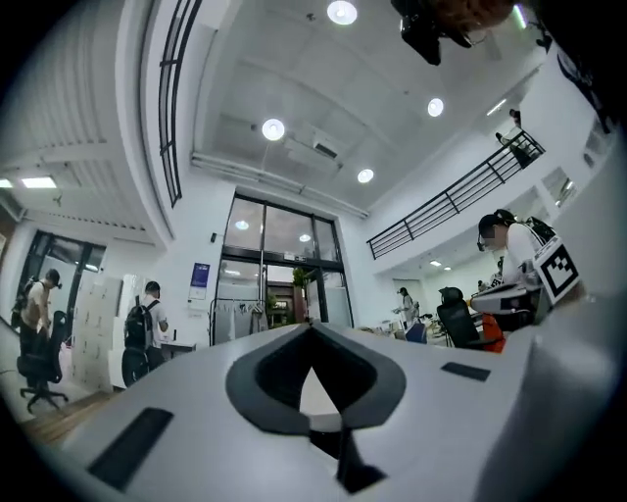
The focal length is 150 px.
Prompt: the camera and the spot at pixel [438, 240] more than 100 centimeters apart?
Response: Yes.

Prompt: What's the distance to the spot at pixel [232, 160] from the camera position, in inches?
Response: Depth: 137.5 inches.

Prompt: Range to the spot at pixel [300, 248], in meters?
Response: About 3.896 meters from the camera.

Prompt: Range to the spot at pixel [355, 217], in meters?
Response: Approximately 5.290 meters.

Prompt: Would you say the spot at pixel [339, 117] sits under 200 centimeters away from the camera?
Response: No.

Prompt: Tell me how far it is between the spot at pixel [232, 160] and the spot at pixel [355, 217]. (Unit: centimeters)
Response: I'd say 442.9 centimeters.

